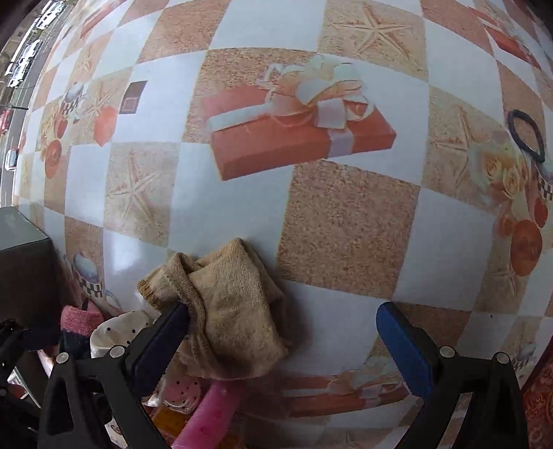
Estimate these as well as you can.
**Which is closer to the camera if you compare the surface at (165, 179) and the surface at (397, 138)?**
surface at (397, 138)

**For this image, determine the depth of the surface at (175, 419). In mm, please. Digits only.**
112

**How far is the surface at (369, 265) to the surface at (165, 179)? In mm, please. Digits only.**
122

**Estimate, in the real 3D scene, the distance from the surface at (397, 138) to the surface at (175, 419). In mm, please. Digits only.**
238

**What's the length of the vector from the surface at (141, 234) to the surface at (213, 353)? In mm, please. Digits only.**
85

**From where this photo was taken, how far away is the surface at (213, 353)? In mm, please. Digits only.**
108

